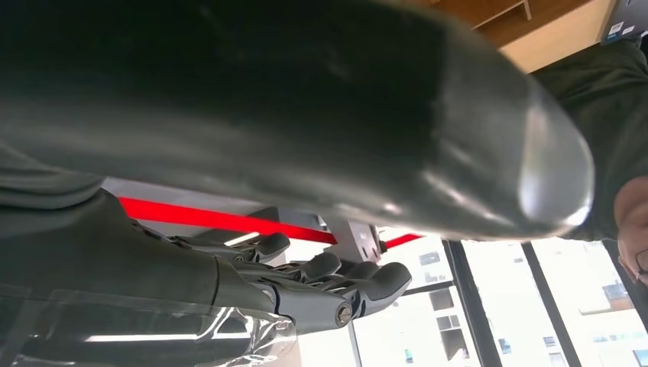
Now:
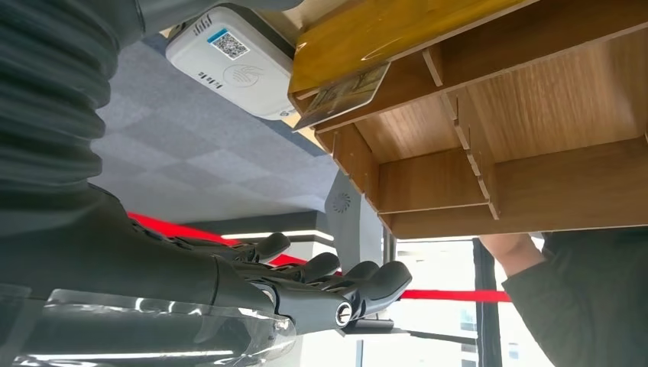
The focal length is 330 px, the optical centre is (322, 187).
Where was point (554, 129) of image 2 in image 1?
out of view
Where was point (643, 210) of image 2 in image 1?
out of view
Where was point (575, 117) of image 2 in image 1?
out of view
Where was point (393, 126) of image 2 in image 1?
out of view
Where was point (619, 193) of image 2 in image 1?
out of view
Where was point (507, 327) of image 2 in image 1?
[475, 262]
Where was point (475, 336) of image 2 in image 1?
[451, 279]
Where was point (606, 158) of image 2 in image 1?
out of view
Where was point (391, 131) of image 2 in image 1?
out of view
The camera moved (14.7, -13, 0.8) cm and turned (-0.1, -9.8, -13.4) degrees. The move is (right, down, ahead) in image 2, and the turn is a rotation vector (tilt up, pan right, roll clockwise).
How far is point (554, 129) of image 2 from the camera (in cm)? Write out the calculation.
Match in image 1: out of view, so can't triangulate
Estimated depth ≈ 23.6 cm
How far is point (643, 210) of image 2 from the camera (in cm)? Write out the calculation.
Match in image 1: out of view, so can't triangulate
Estimated depth ≈ 20.7 cm
